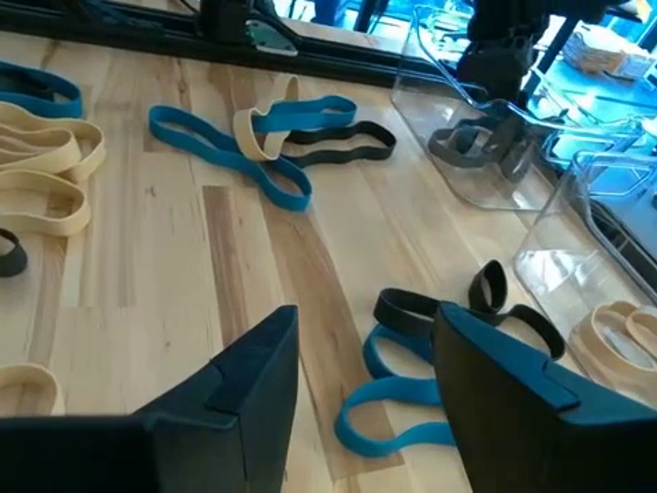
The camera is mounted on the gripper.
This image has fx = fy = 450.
Determine whether point (464, 247) is positioned farther from the camera than point (500, 360). True or false? True
I'd like to know the distance between point (374, 99) and point (74, 110). Use mm. Leave out the unit. 336
dist point (464, 247) to point (609, 312)? Use mm. Leave out the unit. 127
How far is point (374, 99) from where the picture was taken? Use mm. Leave out the unit. 552
For this image, is point (314, 160) less than 500 millimetres away from the camera? True or false? True
Is it the case that point (74, 110) lies farther from the camera than point (538, 403)? True or false? True
Estimate depth: point (609, 312). Use mm. Leave out the unit. 361
Now find how far point (314, 160) is from point (538, 403). Use mm. Leave out the unit. 363
